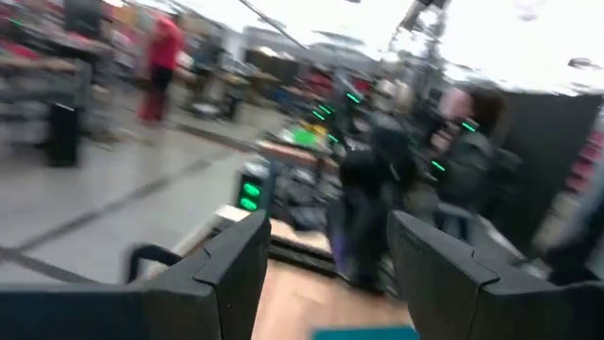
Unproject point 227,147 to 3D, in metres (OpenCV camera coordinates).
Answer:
(-1.181, -0.383, 4.753)

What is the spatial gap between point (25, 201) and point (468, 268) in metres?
2.984

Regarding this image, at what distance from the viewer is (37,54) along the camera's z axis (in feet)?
9.694

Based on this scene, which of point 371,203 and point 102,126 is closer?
point 371,203

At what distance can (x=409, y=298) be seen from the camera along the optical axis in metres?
0.089

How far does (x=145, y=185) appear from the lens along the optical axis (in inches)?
114.04

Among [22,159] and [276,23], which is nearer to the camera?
[22,159]

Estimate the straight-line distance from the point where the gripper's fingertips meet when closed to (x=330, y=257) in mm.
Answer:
640

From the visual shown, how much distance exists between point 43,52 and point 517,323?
430.6 cm

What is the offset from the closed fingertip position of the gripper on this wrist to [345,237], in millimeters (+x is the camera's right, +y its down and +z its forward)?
(36, 53, 228)

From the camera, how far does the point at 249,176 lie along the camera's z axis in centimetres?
224.0

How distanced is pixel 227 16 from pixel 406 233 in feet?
19.781

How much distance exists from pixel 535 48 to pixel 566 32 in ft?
1.047

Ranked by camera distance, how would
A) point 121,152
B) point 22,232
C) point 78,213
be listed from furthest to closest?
point 121,152, point 78,213, point 22,232

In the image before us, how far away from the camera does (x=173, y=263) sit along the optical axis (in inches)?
22.18

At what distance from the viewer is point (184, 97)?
5.745 m

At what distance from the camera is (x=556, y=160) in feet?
9.216

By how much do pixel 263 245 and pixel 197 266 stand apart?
0.029 m

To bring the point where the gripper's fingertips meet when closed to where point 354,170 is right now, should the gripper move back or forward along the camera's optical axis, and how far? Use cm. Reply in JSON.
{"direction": "forward", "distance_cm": 26.4}

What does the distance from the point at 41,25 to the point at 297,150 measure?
3.380 metres

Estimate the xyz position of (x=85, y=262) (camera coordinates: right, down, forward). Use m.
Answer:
(-1.282, 0.526, 1.774)

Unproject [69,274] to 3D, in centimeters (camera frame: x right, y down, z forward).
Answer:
(-128.7, 55.9, 165.9)

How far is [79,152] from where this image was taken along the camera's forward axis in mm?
2905

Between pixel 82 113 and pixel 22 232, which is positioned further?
pixel 82 113

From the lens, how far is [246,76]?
18.010ft

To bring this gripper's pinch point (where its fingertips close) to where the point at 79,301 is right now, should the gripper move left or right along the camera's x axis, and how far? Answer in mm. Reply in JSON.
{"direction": "left", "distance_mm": 36}

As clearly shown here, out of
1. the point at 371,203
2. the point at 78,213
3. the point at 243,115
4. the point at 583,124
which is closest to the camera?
the point at 371,203
